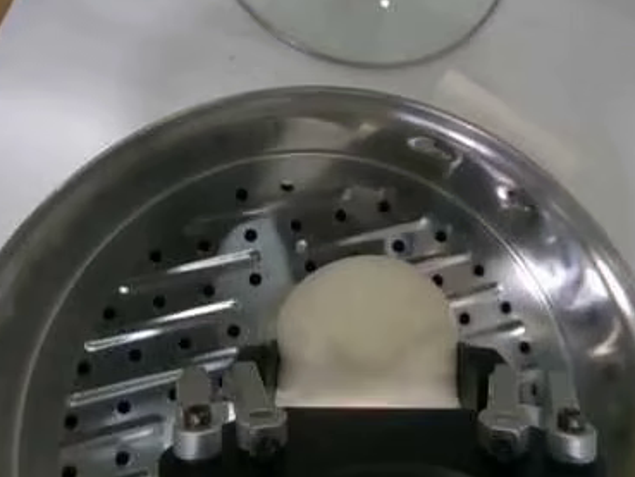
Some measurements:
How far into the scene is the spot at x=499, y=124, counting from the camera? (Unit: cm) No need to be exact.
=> 49 cm.
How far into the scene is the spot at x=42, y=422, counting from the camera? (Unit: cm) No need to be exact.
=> 27 cm.
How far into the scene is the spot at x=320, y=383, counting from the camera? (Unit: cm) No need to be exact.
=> 22 cm.
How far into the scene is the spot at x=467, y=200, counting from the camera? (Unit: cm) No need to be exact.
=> 30 cm.
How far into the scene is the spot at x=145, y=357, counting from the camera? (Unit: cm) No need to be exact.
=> 28 cm.
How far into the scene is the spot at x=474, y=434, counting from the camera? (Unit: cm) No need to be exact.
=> 15 cm.
